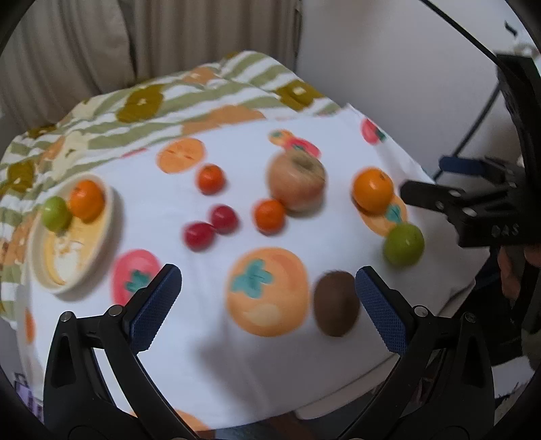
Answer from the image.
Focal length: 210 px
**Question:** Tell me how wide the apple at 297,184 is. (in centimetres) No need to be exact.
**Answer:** 7 centimetres

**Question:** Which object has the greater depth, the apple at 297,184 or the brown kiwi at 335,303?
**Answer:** the apple

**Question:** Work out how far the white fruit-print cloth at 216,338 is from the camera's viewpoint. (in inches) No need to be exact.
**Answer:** 7 inches

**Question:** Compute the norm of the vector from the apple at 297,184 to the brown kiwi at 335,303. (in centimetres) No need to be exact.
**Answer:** 12 centimetres

